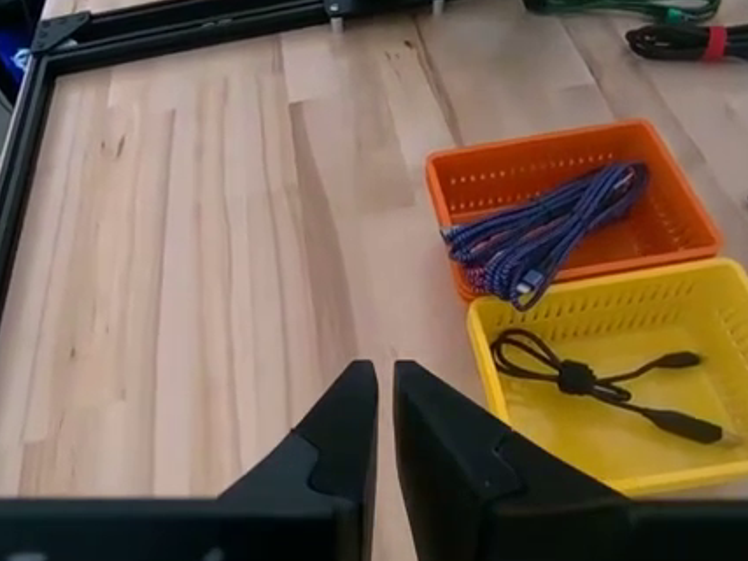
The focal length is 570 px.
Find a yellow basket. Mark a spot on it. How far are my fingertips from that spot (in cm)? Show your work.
Where the fingertips would meet: at (388, 390), depth ≈ 11.0 cm
Yellow basket: at (617, 319), depth ≈ 34.6 cm
Ahead = object depth − fingertip depth = 34.6 − 11.0 = 23.6 cm
Right of the fingertips ≈ 16.3 cm
Down from the fingertips ≈ -0.1 cm
Total distance = √(ahead² + right² + down²) = √(23.6² + 16.3² + (-0.1)²) = 28.7 cm
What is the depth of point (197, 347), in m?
0.410
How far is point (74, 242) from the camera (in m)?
0.479
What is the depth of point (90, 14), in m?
0.630
